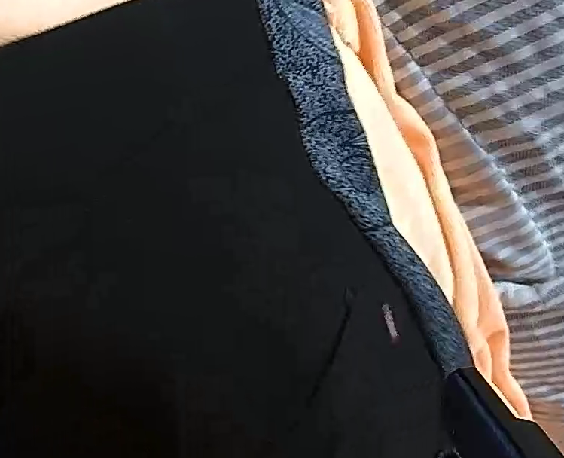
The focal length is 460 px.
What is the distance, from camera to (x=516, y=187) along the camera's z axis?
0.273 metres

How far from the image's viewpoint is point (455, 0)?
216 mm

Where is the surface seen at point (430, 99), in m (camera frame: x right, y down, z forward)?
(0.089, -0.077, 0.257)

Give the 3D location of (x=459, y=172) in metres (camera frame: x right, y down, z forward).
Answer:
(0.114, -0.036, 0.278)

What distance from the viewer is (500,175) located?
271 mm

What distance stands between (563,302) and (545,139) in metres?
0.149

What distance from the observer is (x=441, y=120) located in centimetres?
26.2

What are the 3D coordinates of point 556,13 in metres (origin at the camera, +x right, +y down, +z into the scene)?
(0.154, -0.119, 0.202)

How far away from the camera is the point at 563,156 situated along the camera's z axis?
0.251m

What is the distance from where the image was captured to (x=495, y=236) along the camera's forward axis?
29.7 cm

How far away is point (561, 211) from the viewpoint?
27.5cm

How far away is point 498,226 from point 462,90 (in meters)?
0.100

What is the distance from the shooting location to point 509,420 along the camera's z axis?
0.082 m

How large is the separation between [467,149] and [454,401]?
20.4cm

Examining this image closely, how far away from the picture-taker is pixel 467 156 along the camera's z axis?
270 millimetres
